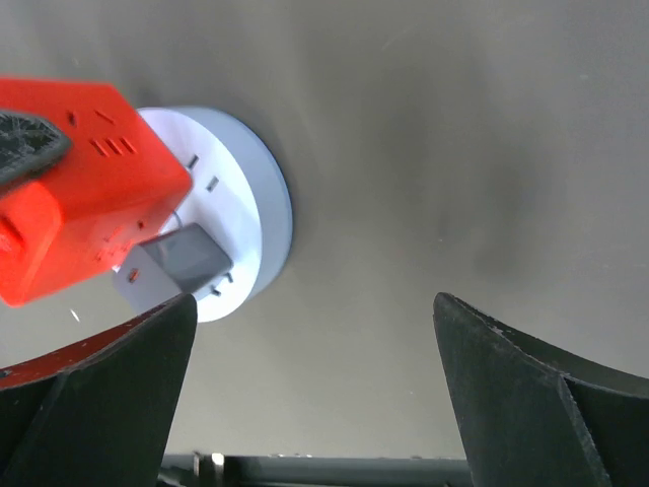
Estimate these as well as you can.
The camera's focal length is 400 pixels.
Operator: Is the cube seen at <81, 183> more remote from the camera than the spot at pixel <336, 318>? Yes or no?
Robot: no
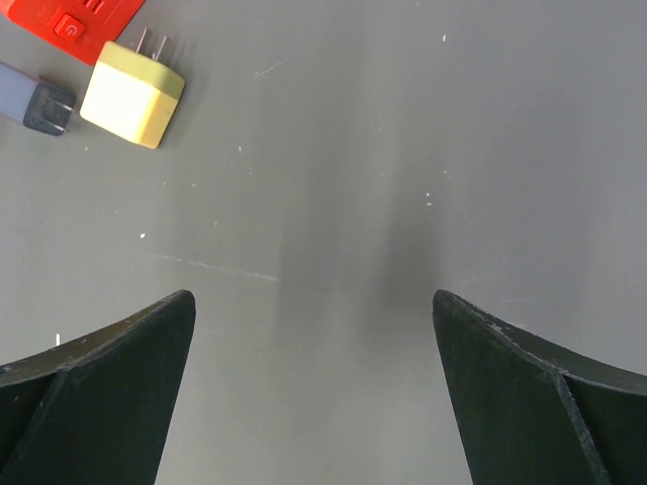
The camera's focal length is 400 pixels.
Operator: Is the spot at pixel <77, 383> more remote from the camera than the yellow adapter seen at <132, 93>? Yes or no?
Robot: no
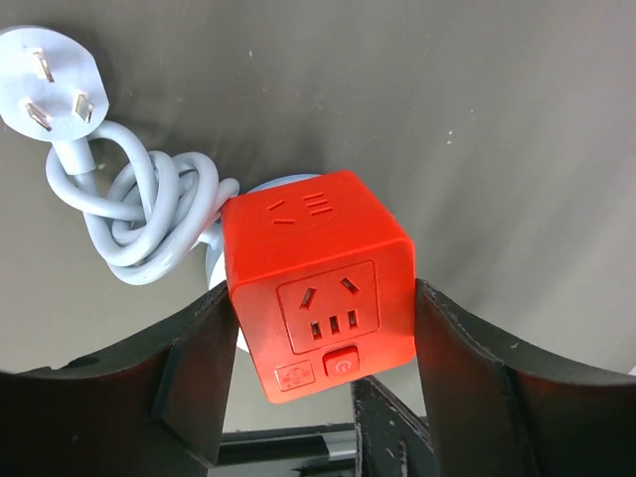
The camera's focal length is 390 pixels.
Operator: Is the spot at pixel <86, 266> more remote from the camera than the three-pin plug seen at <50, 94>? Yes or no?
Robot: yes
